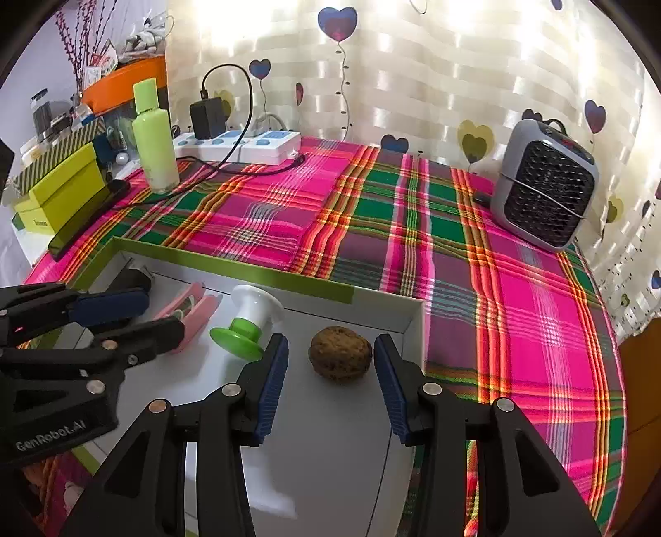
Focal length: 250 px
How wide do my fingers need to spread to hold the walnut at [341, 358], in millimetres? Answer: 31 mm.
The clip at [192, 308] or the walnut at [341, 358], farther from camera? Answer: The clip.
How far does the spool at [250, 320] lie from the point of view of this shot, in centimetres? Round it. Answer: 12 cm.
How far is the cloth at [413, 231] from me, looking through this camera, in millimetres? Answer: 218 mm.
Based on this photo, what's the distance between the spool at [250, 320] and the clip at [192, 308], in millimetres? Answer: 46 mm.
